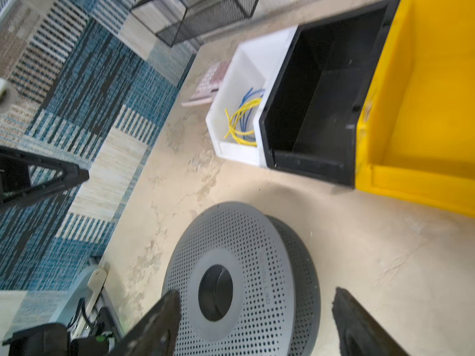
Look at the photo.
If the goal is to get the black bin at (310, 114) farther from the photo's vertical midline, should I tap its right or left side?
left
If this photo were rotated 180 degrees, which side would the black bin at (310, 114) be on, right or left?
left
